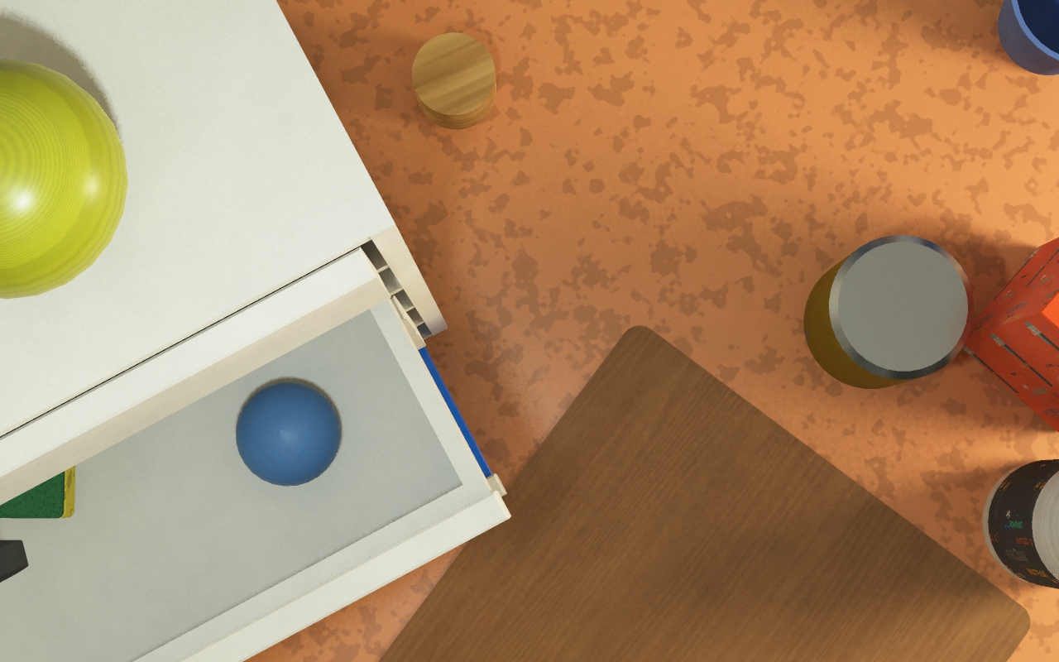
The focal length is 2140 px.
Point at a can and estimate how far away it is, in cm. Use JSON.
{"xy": [889, 313], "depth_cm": 108.7}
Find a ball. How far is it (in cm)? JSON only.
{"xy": [288, 434], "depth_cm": 86.0}
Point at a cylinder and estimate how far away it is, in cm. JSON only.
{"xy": [454, 80], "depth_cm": 116.0}
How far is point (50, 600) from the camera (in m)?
0.90
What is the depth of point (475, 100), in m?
1.16
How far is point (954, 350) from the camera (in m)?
1.09
